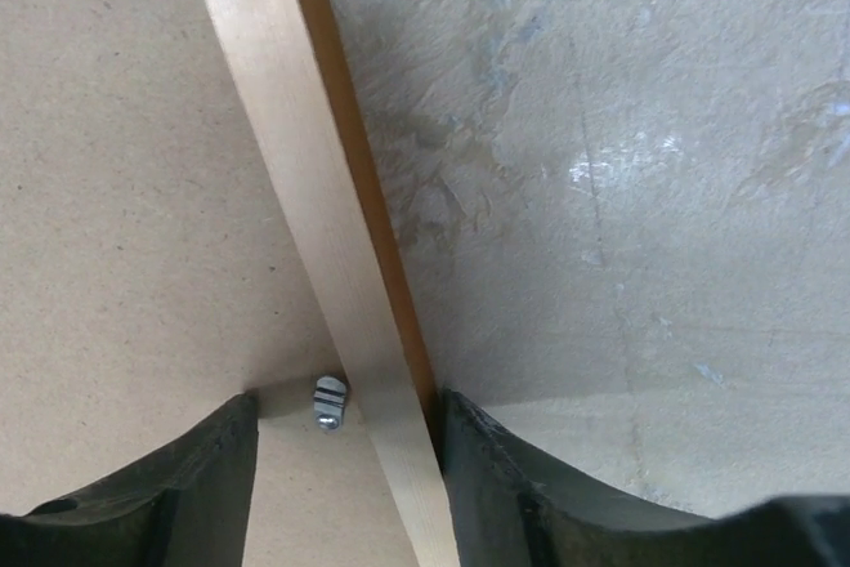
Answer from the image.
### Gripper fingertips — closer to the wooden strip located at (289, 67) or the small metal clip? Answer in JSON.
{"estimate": "small metal clip"}

